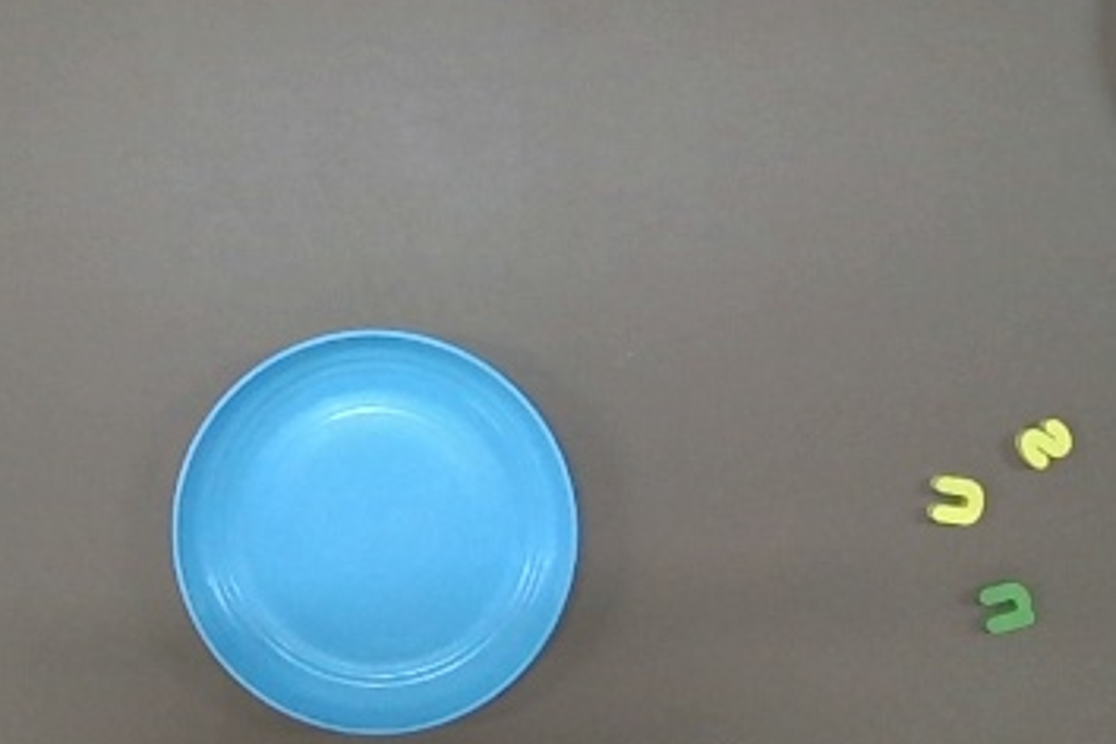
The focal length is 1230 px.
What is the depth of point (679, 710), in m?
0.613
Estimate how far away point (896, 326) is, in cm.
61.1
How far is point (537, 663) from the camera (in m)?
0.615
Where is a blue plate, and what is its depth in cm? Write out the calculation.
Pixel: (373, 505)
Endpoints: (174, 532), (575, 532)
Apparent size = 575 - 174 = 401 px
Real size: about 19.5 cm
Depth = focal length * real size / apparent size = 1230 * 19.5 / 401 = 59.8 cm
